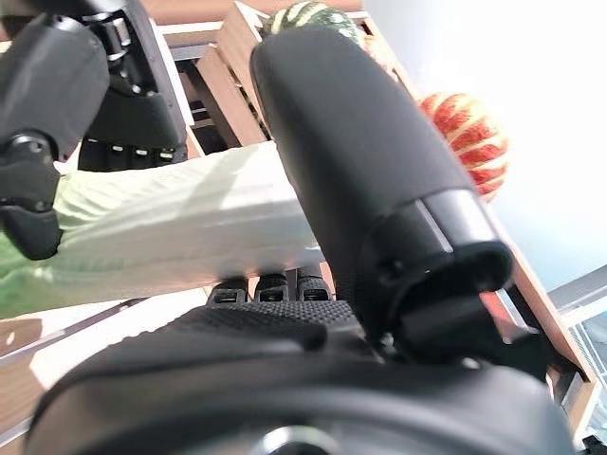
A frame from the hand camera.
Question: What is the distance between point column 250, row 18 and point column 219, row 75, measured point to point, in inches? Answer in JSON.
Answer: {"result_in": 2.7}

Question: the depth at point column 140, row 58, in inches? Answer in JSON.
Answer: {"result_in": 6.6}

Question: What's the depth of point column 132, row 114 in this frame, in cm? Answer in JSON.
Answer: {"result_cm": 19.1}

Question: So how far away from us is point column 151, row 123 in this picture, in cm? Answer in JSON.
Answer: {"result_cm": 19.7}

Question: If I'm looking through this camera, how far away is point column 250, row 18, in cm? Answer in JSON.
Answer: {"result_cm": 30.8}

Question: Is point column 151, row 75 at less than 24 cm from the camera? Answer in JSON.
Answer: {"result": true}

